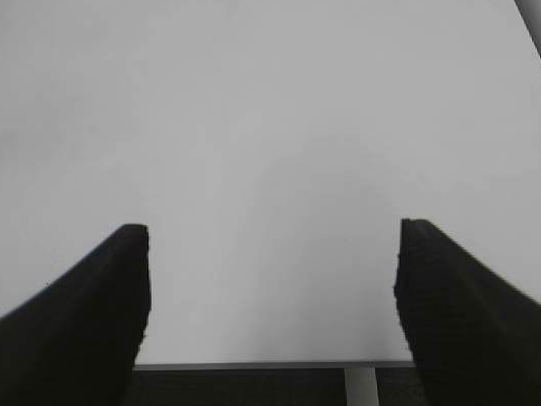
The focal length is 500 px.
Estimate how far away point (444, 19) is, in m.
0.533
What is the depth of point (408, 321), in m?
0.113
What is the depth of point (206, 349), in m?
0.335
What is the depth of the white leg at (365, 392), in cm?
117.2
